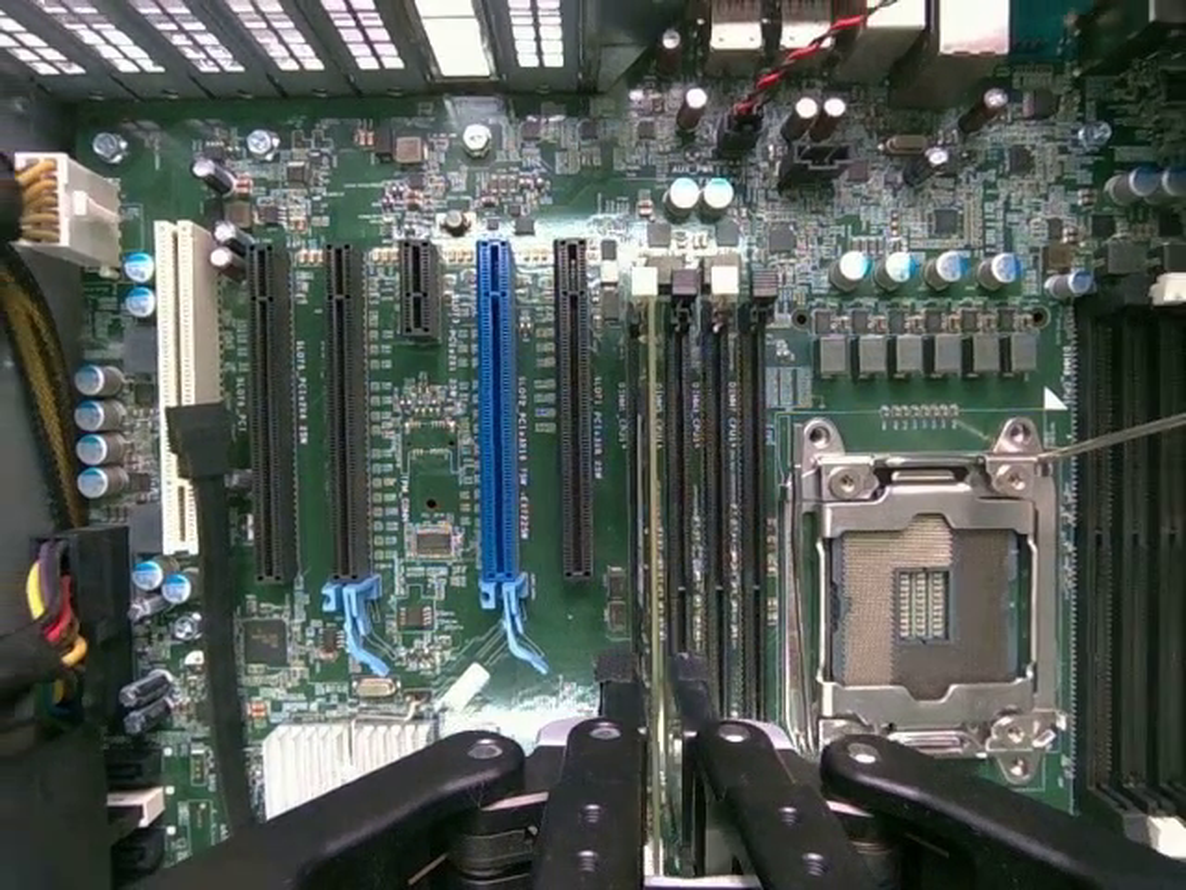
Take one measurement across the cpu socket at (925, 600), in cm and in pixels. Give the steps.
Actual size ≈ 6.9 cm
Endpoints: (816, 605), (1057, 596)
Size in pixels = sqrt((1057 - 816)^2 + (605 - 596)^2) = 241 px
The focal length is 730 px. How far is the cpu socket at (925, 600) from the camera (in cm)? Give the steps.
Depth = focal length * actual size / size in pixels = 730 * 6.9 / 241 = 20.9 cm
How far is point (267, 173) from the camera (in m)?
0.199
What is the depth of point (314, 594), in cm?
20.1
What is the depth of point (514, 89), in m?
0.198
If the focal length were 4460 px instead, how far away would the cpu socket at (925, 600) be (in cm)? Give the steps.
Depth = focal length * actual size / size in pixels = 4460 * 6.9 / 241 = 127.7 cm
